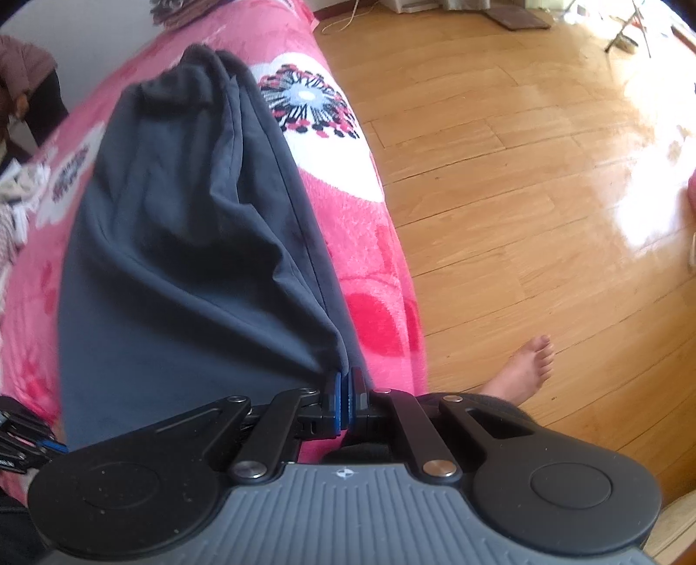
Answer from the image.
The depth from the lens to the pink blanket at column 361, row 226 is 0.234m.
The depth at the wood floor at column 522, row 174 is 0.680m.
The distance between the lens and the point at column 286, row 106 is 0.262m.
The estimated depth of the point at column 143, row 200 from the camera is 0.253m.
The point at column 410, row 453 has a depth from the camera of 0.063m.
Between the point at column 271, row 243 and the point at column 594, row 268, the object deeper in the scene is the point at column 594, row 268.
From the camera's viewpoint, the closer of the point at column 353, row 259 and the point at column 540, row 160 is the point at column 353, row 259.
